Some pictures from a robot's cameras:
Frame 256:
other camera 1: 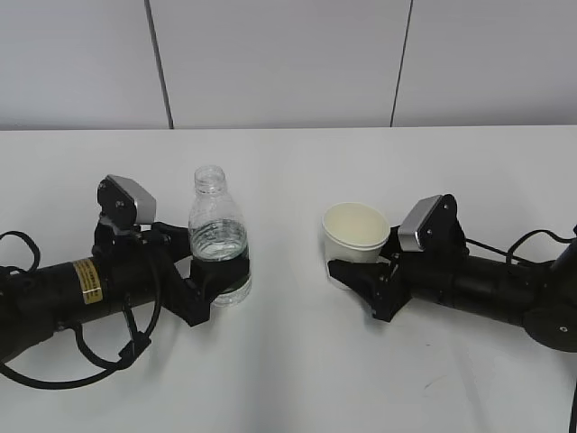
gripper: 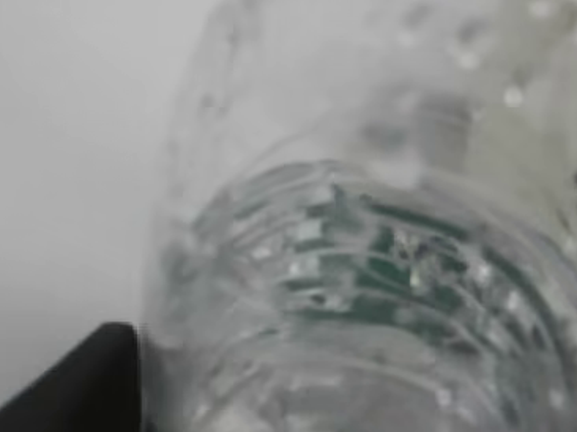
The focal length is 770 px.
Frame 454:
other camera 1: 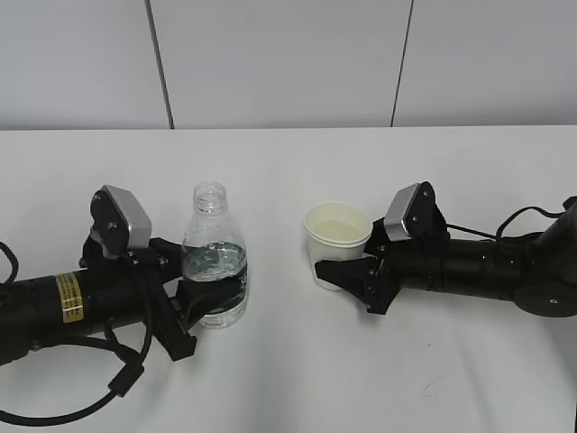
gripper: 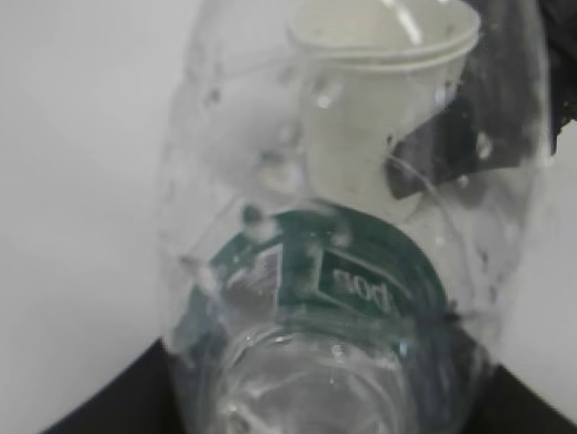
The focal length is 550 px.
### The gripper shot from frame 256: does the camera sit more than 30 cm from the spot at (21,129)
no

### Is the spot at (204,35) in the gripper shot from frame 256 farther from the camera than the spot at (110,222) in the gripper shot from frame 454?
yes

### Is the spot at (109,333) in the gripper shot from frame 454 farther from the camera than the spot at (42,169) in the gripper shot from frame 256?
no

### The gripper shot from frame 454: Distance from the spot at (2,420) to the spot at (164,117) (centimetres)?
17.3 cm

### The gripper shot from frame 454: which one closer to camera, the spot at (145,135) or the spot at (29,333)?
the spot at (29,333)

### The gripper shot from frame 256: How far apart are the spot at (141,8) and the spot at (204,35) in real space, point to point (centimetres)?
3.1 cm

